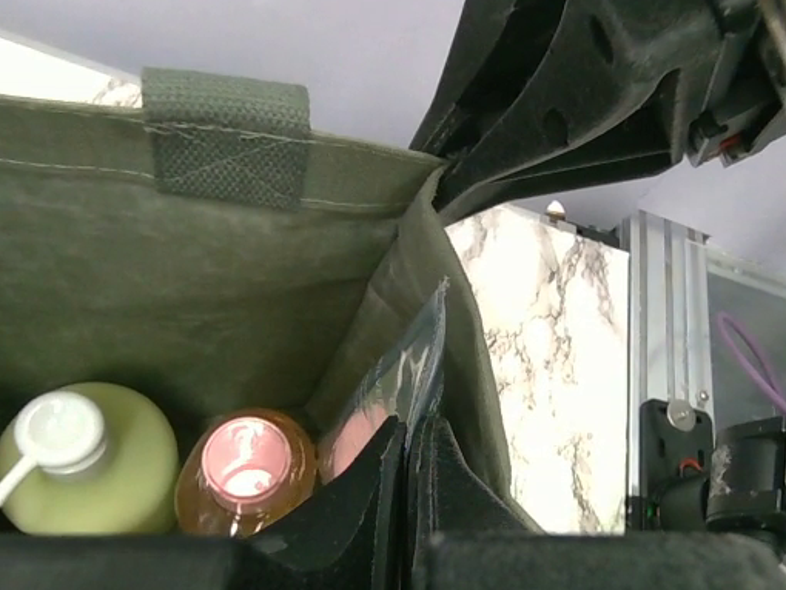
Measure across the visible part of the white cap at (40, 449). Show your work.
Actual size ≈ 2.7 cm
Edge pixels: (24, 409), (51, 474)
Size in the image = √((51 − 24)² + (474 − 409)²) = 70 px
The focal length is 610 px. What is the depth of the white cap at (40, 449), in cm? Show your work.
Distance from the camera = focal length × actual size / size in the image = 610 × 2.7 / 70 = 23.5 cm
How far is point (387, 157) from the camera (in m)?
0.168
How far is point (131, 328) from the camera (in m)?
0.263
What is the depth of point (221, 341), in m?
0.287
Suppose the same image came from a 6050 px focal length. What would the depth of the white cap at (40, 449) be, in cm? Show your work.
Distance from the camera = focal length × actual size / size in the image = 6050 × 2.7 / 70 = 233.4 cm
